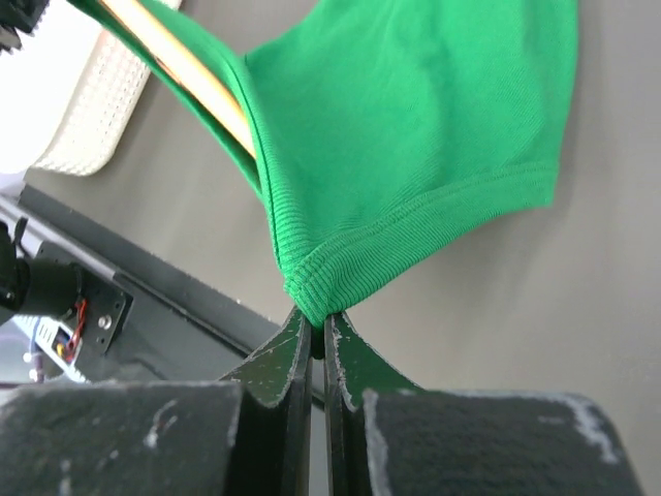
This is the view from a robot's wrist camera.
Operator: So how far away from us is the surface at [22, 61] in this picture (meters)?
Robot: 0.54 m.
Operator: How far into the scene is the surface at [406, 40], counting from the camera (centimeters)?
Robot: 30 cm.
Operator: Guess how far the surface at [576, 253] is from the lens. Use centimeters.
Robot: 25 cm.
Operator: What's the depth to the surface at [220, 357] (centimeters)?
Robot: 36 cm.
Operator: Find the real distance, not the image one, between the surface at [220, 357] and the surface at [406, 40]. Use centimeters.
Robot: 30 cm.
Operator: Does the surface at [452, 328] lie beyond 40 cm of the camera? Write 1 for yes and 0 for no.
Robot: 0
